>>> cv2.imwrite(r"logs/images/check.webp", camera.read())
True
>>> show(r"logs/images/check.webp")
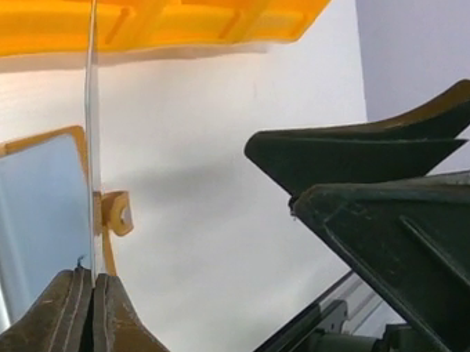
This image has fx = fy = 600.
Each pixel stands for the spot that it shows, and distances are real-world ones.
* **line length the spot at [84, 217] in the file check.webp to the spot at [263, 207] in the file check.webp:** 235 millimeters
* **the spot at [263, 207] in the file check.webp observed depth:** 528 millimeters
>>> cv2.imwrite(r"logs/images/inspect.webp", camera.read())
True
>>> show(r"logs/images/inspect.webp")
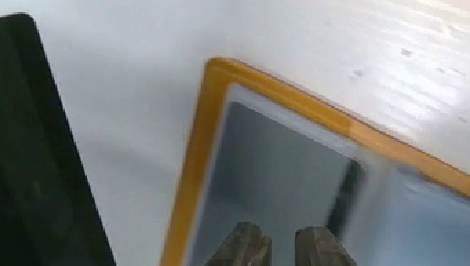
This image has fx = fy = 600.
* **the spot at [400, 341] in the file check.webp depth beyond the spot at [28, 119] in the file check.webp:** 236 millimeters
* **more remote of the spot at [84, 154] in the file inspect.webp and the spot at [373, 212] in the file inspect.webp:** the spot at [84, 154] in the file inspect.webp
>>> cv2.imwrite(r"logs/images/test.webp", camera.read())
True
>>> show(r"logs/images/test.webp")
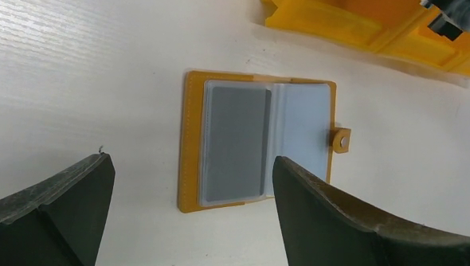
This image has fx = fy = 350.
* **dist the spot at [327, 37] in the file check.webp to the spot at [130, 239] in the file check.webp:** 409 millimeters
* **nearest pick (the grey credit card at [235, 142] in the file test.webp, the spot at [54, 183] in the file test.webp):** the spot at [54, 183] in the file test.webp
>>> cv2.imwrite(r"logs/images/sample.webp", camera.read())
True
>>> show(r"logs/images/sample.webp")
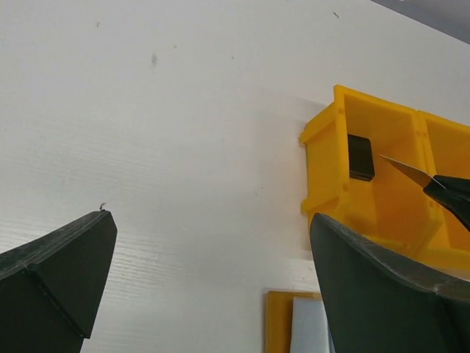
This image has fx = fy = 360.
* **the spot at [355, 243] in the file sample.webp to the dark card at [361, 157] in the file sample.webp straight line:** 385 millimeters
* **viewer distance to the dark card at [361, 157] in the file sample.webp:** 466 millimeters
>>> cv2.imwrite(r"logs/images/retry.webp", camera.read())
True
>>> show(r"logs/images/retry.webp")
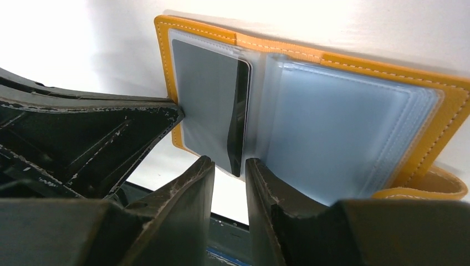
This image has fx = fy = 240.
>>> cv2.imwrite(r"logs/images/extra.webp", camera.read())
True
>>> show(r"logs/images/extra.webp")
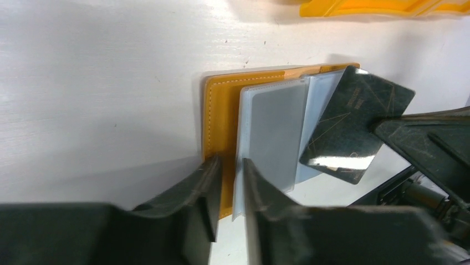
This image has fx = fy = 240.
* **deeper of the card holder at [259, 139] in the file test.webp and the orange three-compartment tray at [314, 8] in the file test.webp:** the card holder
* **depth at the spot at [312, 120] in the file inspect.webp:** 202 millimeters
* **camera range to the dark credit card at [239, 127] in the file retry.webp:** 151 millimeters
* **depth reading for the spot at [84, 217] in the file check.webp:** 316 millimeters
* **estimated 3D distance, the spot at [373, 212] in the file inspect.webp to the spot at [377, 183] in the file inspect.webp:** 10 millimeters
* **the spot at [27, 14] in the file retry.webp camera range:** 216 millimeters
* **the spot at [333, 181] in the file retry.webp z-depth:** 135 millimeters
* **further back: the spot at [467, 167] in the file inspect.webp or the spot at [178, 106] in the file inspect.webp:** the spot at [178, 106] in the file inspect.webp
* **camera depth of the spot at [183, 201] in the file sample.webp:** 367 millimeters
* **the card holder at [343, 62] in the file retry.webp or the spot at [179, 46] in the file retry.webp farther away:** the spot at [179, 46] in the file retry.webp
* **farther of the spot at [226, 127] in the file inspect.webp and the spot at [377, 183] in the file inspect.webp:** the spot at [226, 127] in the file inspect.webp
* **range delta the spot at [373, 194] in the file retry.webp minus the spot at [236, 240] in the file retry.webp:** -115 millimeters
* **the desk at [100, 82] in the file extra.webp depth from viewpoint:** 100 millimeters
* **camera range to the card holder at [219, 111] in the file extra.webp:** 139 millimeters
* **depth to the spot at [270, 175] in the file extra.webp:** 181 millimeters
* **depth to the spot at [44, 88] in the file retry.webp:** 137 millimeters
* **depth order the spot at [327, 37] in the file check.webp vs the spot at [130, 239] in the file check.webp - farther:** the spot at [327, 37] in the file check.webp
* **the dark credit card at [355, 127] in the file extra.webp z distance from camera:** 188 millimeters
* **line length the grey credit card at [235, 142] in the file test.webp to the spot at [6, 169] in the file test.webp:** 157 millimeters
